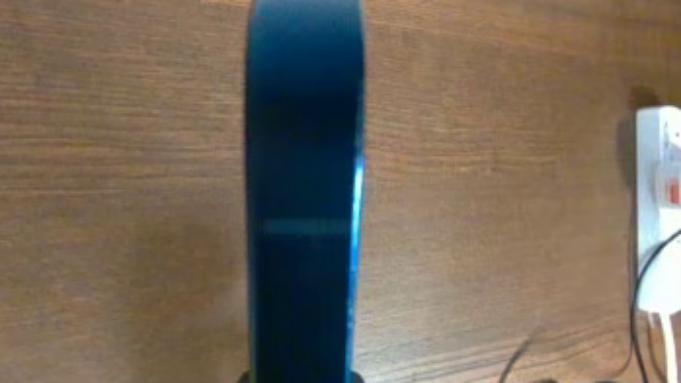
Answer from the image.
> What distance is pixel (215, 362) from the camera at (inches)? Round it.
about 14 inches
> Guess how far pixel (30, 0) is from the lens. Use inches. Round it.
about 12 inches
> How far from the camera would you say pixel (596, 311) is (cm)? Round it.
about 61 centimetres
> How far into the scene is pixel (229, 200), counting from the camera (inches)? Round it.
about 14 inches
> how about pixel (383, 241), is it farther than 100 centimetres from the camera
no
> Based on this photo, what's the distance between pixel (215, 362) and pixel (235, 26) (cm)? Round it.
about 19 centimetres
